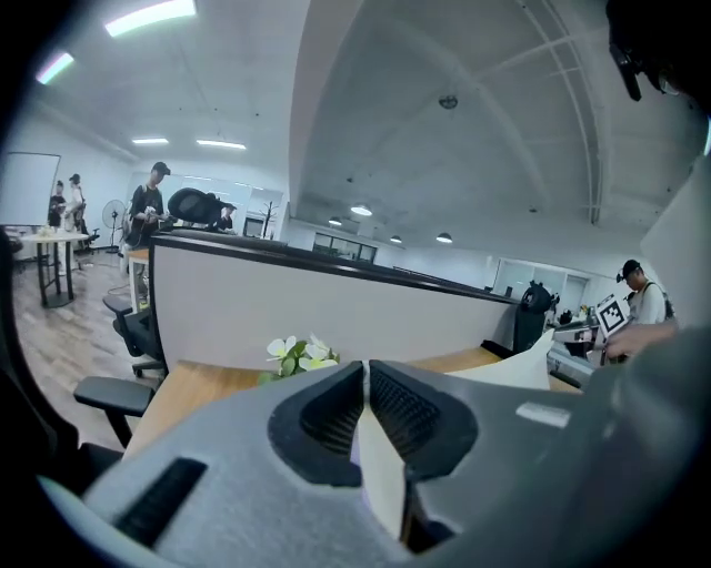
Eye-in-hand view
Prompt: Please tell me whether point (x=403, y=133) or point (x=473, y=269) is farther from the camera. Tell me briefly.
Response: That's point (x=473, y=269).

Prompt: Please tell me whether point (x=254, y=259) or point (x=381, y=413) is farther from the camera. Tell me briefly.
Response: That's point (x=254, y=259).

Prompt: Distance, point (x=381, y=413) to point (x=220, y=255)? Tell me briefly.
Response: About 321 millimetres.

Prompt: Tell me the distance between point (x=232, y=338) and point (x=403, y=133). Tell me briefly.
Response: Roughly 3806 millimetres in a straight line.

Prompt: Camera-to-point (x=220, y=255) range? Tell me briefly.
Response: 238 millimetres or so.

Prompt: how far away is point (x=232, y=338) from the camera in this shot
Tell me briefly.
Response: The depth is 268 millimetres.

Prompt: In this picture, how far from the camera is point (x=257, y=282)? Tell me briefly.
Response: I'd estimate 273 millimetres.

